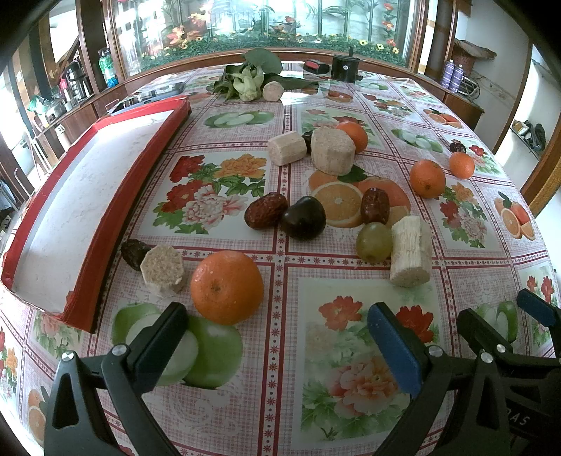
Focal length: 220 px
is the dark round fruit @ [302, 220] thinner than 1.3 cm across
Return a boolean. False
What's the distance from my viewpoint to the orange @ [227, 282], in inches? 3.5 in.
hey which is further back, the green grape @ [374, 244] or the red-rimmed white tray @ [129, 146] The red-rimmed white tray.
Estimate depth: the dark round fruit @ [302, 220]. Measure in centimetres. 12.4 cm.
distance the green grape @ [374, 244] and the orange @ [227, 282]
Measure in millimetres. 86 mm.
